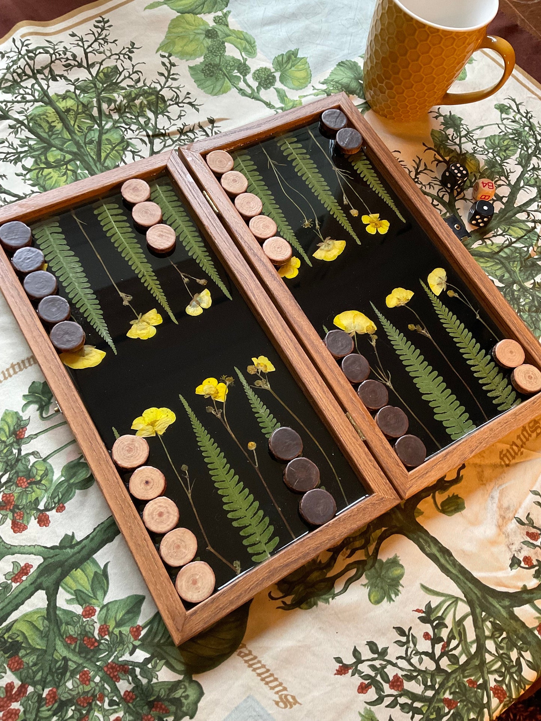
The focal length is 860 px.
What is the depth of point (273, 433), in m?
0.487
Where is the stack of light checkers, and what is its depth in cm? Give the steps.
Location: (164, 519)
Edge pixels: (122, 435), (203, 600)
Size in pixels = sqrt((203 - 122)^2 + (600 - 435)^2) = 184 px
Actual size ≈ 9.6 cm
Depth = focal length * actual size / size in pixels = 860 * 9.6 / 184 = 44.9 cm
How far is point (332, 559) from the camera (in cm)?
48.8
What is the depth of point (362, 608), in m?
0.479
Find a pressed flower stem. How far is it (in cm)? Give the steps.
Location: (252, 465)
Edge pixels: (213, 399), (295, 537)
Size in pixels = sqrt((295 - 213)^2 + (537 - 399)^2) = 161 px
Actual size ≈ 9.1 cm
Depth = focal length * actual size / size in pixels = 860 * 9.1 / 161 = 48.6 cm
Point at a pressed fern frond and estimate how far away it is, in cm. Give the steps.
Location: (235, 496)
Edge pixels: (180, 396), (268, 556)
Size in pixels = sqrt((268 - 180)^2 + (556 - 396)^2) = 183 px
Actual size ≈ 9.9 cm
Depth = focal length * actual size / size in pixels = 860 * 9.9 / 183 = 46.5 cm
